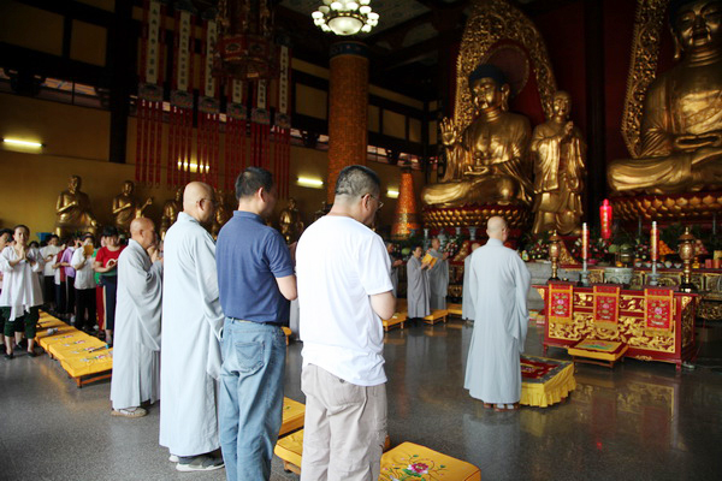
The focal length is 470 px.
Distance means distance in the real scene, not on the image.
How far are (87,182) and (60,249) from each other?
2610 millimetres

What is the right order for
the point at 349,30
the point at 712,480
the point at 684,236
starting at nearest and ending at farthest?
the point at 712,480, the point at 684,236, the point at 349,30

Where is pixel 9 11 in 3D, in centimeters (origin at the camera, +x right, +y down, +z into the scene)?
(-618, -403, 817)

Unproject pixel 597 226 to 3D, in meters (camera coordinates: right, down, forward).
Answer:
(3.91, -0.23, 7.70)

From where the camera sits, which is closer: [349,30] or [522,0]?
[349,30]

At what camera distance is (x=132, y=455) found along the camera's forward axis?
223 cm

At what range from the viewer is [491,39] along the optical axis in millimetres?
9414

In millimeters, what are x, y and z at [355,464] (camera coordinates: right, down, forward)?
(-15, 613, 1270)

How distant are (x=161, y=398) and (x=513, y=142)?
26.0 feet

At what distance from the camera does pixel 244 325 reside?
1.66 m

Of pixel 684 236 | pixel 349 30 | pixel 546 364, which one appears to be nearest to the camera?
pixel 546 364

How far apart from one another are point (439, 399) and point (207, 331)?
1660 millimetres

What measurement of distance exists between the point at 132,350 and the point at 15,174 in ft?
24.5

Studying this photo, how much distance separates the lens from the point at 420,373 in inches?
144

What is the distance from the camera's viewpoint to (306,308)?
139 centimetres

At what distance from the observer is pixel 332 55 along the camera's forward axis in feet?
36.0

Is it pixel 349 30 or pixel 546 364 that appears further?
pixel 349 30

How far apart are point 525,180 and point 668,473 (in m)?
6.94

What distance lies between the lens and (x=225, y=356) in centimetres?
172

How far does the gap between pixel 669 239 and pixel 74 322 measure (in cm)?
762

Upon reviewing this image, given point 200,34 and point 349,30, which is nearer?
point 349,30

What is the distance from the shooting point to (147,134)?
9.37 meters

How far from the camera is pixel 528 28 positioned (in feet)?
29.0
